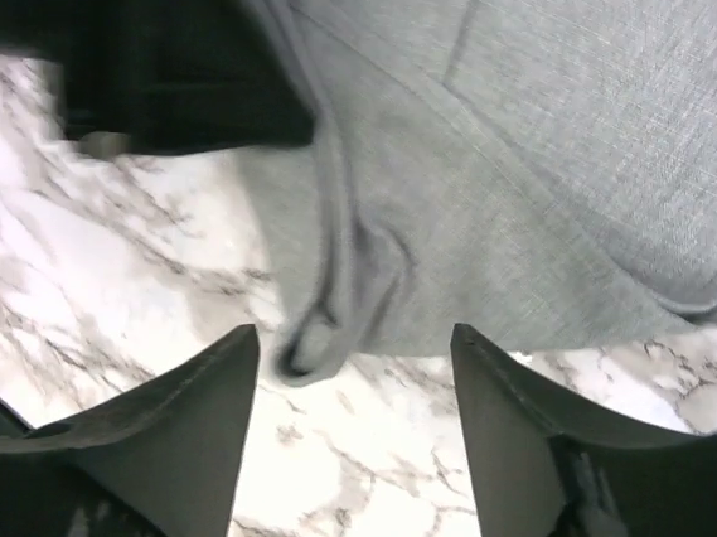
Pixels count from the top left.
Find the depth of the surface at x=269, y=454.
0.291m
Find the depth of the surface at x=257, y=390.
0.281m
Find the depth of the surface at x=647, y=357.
0.225m
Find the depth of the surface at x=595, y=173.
0.209m
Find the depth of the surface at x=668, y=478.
0.045m
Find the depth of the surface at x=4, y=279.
0.303m
